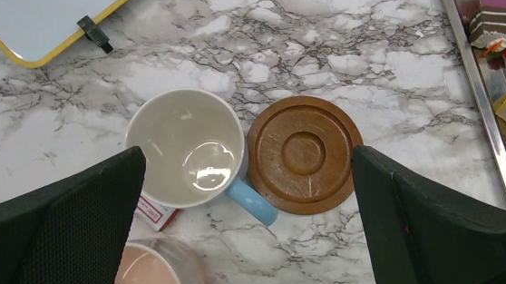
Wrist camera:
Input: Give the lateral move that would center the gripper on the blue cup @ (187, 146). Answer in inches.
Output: 2.5 to the left
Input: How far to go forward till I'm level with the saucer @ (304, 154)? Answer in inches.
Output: 3.8
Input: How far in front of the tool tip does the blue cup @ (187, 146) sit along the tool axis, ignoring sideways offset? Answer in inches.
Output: 4.0
